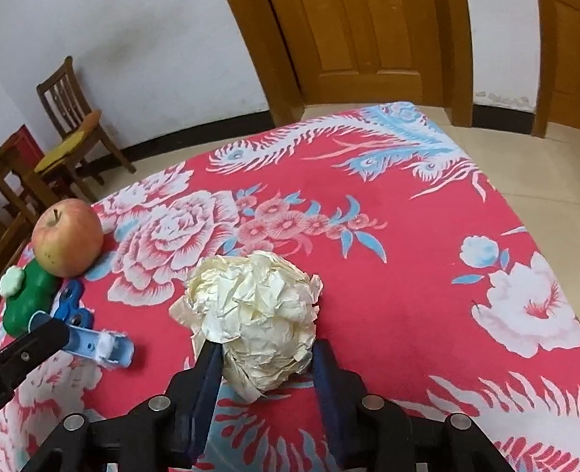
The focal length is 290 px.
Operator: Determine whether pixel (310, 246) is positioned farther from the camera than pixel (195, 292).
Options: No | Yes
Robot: Yes
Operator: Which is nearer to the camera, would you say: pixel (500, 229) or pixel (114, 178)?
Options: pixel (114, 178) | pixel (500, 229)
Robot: pixel (500, 229)
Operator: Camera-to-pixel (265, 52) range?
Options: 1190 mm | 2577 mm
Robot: 1190 mm
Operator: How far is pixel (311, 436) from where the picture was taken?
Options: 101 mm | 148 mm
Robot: 101 mm
